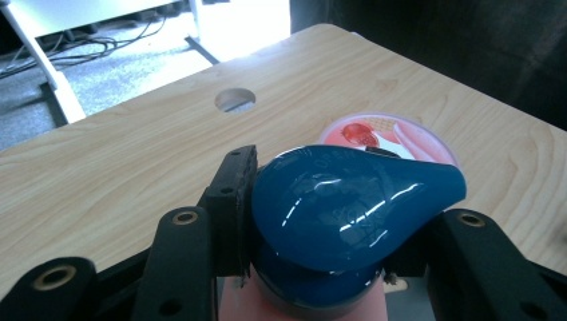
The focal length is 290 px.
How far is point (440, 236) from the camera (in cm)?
6.9
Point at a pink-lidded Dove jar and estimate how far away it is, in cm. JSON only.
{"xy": [380, 130], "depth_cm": 21.4}
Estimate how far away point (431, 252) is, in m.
0.073
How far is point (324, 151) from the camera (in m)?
0.082
